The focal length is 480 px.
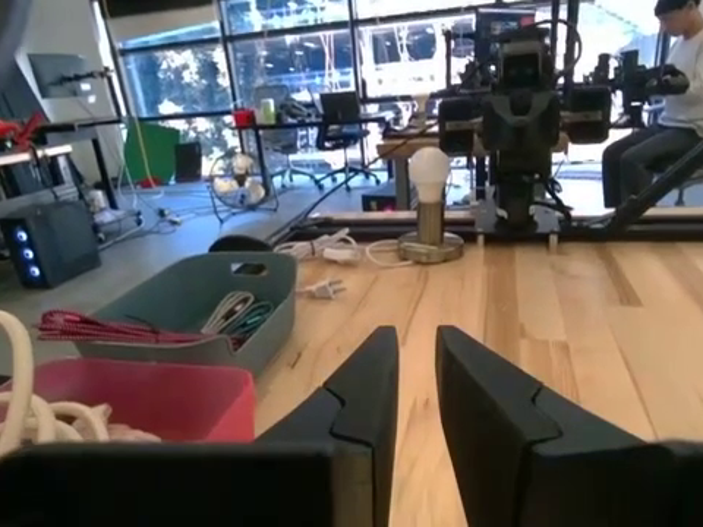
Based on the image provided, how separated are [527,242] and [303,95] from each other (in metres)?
4.51

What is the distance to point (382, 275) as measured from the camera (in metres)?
0.66

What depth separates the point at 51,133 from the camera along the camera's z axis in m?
3.79

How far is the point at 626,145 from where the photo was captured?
266.4 cm

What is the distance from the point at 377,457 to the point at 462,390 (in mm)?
25

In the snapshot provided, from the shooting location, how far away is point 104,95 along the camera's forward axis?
14.439 feet

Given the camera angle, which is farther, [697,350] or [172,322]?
[172,322]

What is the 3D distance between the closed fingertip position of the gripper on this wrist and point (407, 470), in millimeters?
252

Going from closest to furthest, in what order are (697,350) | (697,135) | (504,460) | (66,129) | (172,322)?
(504,460) → (697,350) → (172,322) → (697,135) → (66,129)

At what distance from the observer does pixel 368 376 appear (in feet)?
0.26

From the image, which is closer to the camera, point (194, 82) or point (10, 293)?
point (10, 293)

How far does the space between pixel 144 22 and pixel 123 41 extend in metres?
0.34

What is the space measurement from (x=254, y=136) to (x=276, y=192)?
59.3 cm

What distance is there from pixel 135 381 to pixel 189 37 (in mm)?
5481

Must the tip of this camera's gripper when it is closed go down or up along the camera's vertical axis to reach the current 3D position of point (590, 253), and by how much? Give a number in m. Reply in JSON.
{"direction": "up", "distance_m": 0.034}

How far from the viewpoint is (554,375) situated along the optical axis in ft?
1.33

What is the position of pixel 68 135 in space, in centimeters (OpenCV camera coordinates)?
(-227.3, -103.0, 390.8)

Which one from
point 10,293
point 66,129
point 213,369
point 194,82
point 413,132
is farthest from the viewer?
point 194,82

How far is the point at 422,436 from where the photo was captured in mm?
356

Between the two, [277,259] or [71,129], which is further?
[71,129]

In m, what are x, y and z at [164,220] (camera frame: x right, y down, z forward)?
(-1.765, -0.409, 4.584)

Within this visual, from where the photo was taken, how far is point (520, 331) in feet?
1.57

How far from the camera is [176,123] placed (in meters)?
5.33

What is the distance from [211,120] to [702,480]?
5608 millimetres

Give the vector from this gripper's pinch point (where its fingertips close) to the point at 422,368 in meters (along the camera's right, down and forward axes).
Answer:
(0.051, 0.078, 0.332)

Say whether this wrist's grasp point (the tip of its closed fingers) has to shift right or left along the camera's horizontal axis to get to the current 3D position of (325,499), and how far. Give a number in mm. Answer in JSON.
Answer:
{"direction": "left", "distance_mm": 18}

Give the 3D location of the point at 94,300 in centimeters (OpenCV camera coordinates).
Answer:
(-160.7, 23.5, 303.6)
